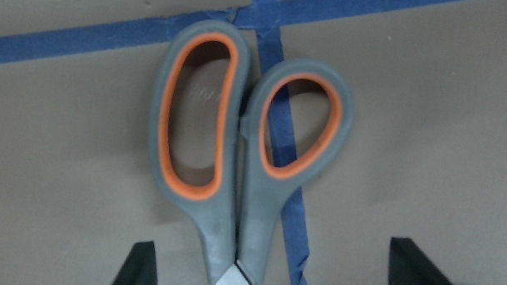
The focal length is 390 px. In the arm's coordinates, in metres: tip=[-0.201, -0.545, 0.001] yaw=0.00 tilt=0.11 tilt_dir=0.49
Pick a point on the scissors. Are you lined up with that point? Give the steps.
Scissors: pixel (236, 259)
Going straight down, the gripper lands at: (269, 249)
Error right in the picture ≈ -0.013 m
Error up in the picture ≈ -0.005 m
Picture right, in the arm's axes = (cos(yaw), sin(yaw)) = (cos(0.00), sin(0.00)) = (1.000, 0.000)
Picture up, in the arm's axes = (-sin(yaw), cos(yaw)) = (0.000, 1.000)
Move = error right × picture right + error up × picture up = -0.013 × (1.000, 0.000) + (-0.005) × (0.000, 1.000) = (-0.013, -0.005) m
Goal = tip + move = (-0.201, -0.545) + (-0.013, -0.005) = (-0.214, -0.550) m
Length of the move = √((-0.013)² + (-0.005)²) = 0.014 m
Lined up (within 0.02 m)? 0.014 < 0.02, so yes
